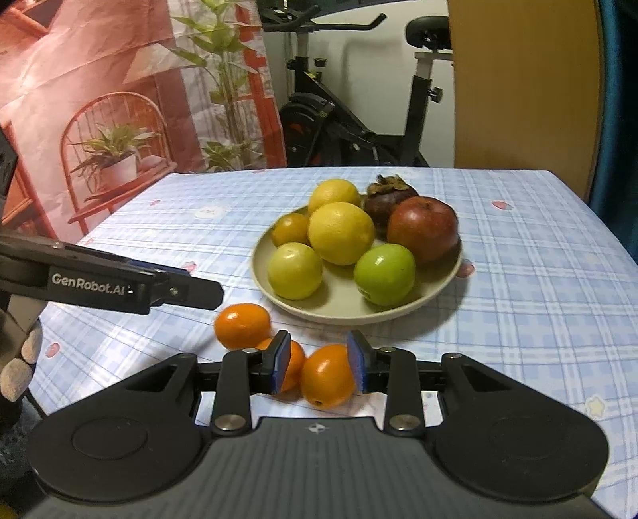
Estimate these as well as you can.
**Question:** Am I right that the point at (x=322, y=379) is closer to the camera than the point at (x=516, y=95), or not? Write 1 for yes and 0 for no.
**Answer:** 1

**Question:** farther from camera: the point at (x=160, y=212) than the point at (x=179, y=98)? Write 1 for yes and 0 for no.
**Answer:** 0

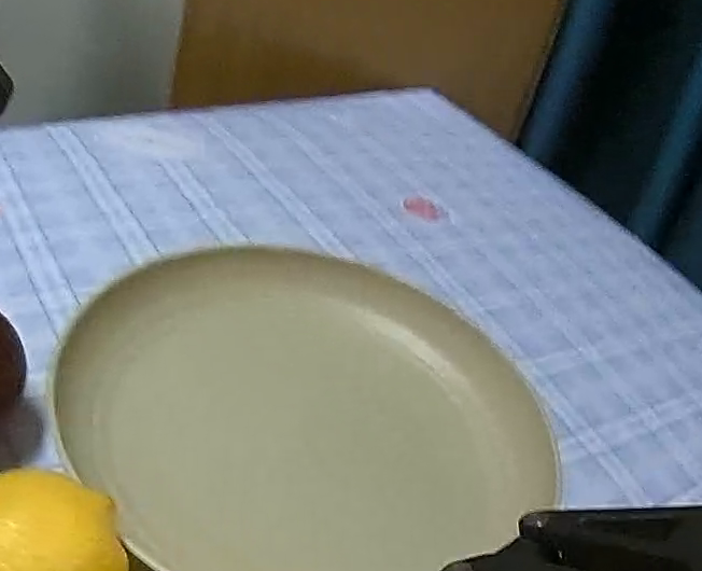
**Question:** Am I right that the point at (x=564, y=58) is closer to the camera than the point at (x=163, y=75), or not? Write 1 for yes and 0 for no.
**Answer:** 1

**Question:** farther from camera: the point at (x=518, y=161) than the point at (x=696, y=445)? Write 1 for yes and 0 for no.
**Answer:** 1

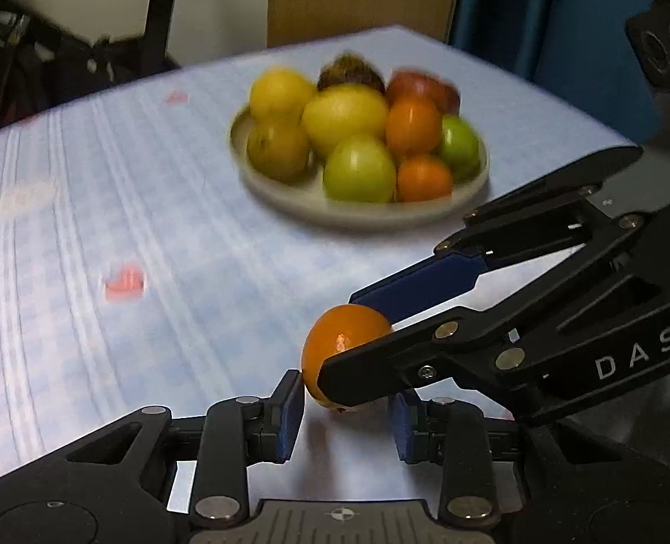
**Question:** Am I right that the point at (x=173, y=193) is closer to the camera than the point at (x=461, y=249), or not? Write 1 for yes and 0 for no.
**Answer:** 0

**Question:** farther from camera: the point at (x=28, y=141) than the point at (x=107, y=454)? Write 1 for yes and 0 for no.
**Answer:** 1

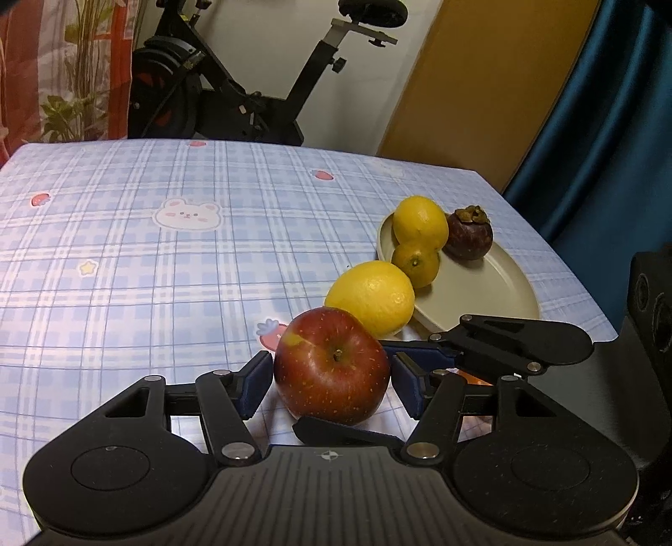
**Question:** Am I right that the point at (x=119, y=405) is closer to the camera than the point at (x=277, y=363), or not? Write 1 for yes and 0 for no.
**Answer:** 1

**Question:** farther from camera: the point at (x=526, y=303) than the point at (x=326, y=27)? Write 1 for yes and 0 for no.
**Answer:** 0

